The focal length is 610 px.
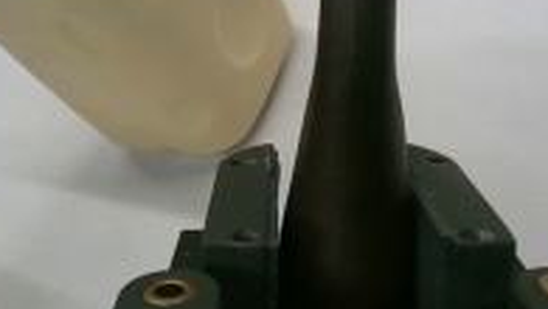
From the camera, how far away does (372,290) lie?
0.086 m

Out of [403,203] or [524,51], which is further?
[524,51]

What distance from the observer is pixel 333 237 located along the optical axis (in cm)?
8.7

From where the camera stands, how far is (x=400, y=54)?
0.255 meters

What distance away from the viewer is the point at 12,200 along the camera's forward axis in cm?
31.1

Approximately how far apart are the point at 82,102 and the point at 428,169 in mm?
183

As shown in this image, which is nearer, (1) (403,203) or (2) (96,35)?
(1) (403,203)

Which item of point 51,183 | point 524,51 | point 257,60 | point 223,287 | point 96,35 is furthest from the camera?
point 51,183

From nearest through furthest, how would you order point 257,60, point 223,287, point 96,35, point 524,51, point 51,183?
point 223,287, point 96,35, point 524,51, point 257,60, point 51,183

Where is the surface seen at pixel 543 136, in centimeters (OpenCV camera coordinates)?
(9.2, -0.6, 20.7)

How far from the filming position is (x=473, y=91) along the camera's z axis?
0.230m

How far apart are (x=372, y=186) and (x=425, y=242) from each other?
1.1 centimetres

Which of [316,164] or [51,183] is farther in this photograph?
[51,183]

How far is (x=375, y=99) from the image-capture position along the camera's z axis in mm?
89

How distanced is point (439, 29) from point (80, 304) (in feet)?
0.615

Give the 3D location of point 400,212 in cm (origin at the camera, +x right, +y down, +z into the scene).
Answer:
(1.9, 0.9, 8.9)

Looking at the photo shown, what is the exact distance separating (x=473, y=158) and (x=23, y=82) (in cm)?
26.9

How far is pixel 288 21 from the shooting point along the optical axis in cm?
27.1

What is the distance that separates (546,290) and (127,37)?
16.3 cm

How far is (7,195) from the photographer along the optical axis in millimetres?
314

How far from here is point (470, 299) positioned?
0.078m

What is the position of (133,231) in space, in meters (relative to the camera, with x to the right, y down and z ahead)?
(-0.060, 0.034, 0.263)

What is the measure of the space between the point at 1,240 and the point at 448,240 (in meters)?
0.271
